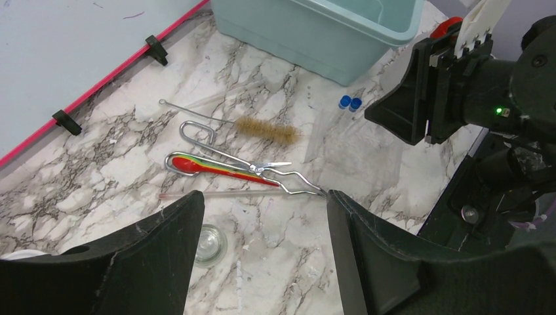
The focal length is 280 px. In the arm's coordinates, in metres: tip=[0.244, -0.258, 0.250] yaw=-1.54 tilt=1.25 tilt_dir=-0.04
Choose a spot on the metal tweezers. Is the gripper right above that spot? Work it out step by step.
Metal tweezers: at (258, 168)
Spot straight below the gripper: (236, 241)
Error right in the picture ≈ 0.024 m
Error up in the picture ≈ 0.095 m
Picture right, in the arm's axes = (cos(yaw), sin(yaw)) = (cos(-1.54), sin(-1.54)) = (0.031, -1.000)
Picture up, in the arm's axes = (-sin(yaw), cos(yaw)) = (1.000, 0.031)
Move = error right * picture right + error up * picture up = 0.024 * (0.031, -1.000) + 0.095 * (1.000, 0.031) = (0.096, -0.021) m
Goal = tip + move = (0.244, -0.258) + (0.096, -0.021) = (0.340, -0.279) m
Distance to move = sqrt(0.096^2 + (-0.021)^2) = 0.098 m
Lined up (within 0.02 m)? 0.098 >= 0.02, so no
